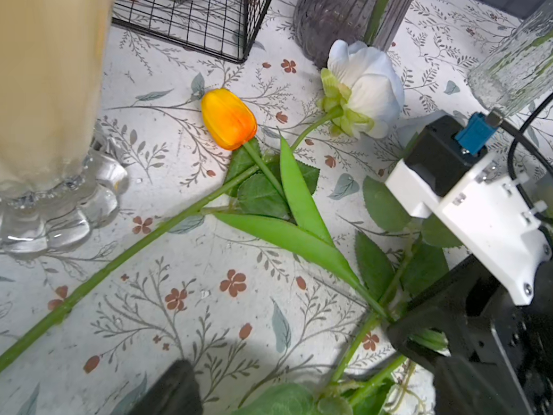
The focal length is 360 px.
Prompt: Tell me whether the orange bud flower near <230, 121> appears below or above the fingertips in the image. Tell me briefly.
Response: In the image, the orange bud flower near <230, 121> is above the fingertips.

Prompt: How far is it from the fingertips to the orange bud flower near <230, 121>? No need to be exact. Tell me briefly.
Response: Approximately 19 cm.

